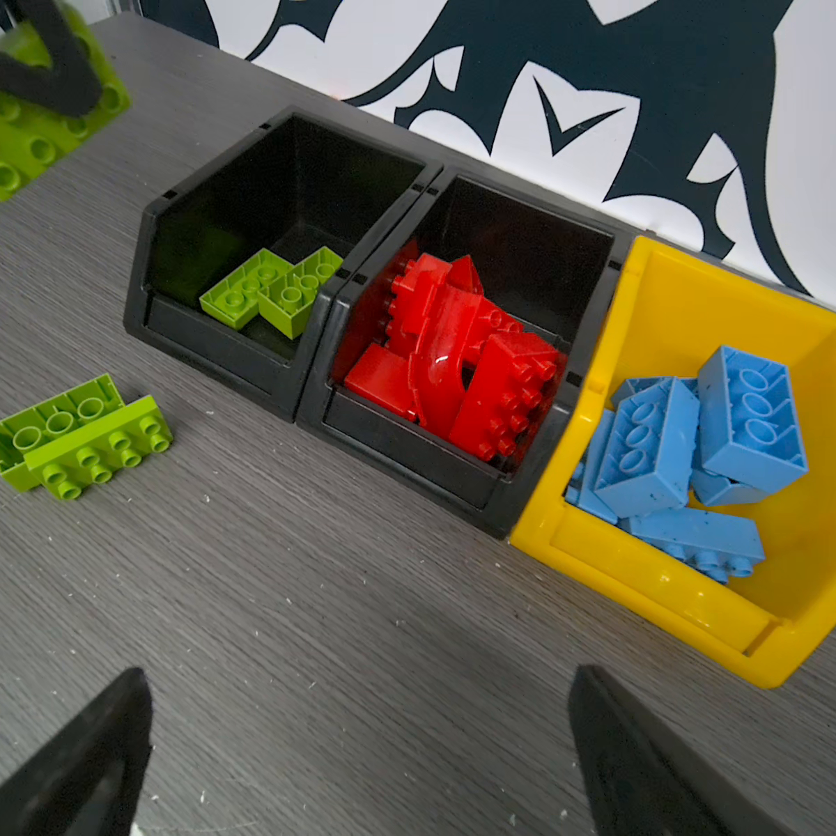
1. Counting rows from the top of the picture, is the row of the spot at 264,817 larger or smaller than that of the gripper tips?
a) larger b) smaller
a
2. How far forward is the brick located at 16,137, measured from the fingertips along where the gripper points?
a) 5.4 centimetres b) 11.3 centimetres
b
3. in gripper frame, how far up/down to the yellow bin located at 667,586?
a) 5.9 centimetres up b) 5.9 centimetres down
b
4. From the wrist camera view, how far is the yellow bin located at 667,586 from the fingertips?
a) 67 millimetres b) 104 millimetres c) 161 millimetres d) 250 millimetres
c
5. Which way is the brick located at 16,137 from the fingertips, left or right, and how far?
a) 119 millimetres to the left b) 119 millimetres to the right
a
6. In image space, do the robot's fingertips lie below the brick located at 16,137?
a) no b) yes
b
